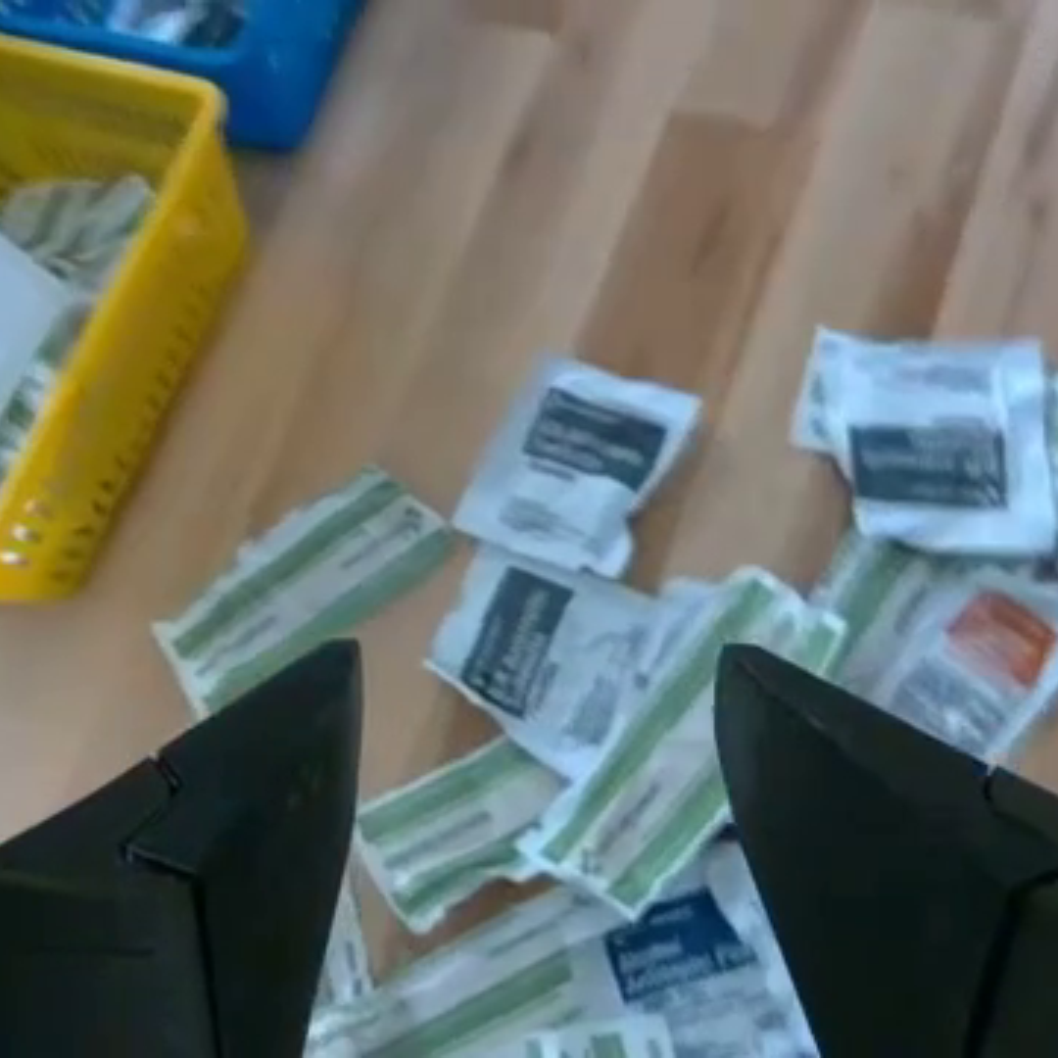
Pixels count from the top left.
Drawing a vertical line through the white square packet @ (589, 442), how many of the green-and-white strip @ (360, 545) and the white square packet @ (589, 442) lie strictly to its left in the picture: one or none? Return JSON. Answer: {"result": "one"}
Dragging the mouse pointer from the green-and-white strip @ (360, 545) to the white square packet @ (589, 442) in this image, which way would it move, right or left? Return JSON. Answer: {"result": "right"}
